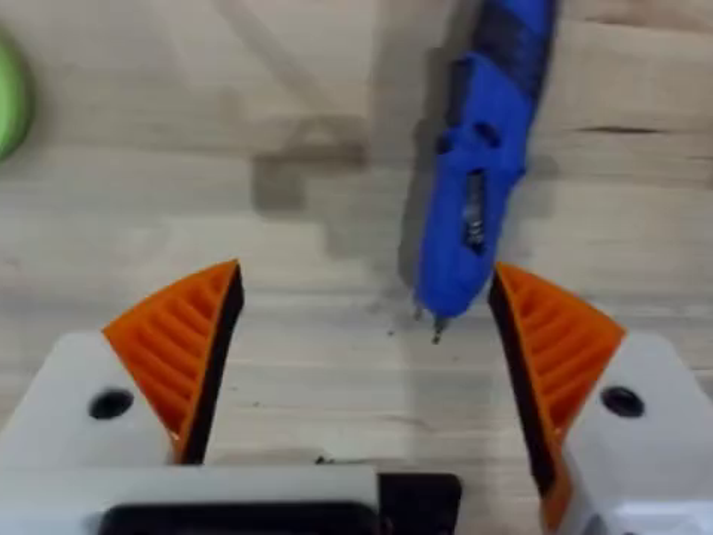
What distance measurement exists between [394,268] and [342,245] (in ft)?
0.127

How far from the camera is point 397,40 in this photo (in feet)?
1.004

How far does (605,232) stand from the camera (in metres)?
0.365

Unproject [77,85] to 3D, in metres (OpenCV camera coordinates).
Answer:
(-0.157, -0.103, 0.303)

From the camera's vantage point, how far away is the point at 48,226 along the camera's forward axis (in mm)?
335

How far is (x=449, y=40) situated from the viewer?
308 mm

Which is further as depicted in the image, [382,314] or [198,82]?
[382,314]

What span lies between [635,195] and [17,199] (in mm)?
388

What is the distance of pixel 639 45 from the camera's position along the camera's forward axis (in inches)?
12.48

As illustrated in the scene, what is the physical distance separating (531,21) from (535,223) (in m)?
0.131

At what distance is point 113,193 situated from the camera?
330 millimetres

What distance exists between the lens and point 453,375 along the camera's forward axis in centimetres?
40.3

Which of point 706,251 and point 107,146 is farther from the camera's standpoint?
point 706,251

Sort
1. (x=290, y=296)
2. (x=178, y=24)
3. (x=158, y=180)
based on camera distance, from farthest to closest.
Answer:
(x=290, y=296) > (x=158, y=180) > (x=178, y=24)

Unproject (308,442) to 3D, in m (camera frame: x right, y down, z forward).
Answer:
(-0.037, 0.134, 0.418)

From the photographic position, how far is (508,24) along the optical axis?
0.275 m

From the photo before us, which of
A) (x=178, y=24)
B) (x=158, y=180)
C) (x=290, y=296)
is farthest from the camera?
(x=290, y=296)

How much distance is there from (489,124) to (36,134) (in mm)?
258

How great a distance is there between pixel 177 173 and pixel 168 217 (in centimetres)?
3.0

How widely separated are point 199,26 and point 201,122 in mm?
52

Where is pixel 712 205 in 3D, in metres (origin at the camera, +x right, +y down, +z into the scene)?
(0.237, -0.041, 0.362)

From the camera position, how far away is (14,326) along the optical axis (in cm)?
36.1

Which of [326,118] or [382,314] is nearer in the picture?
[326,118]
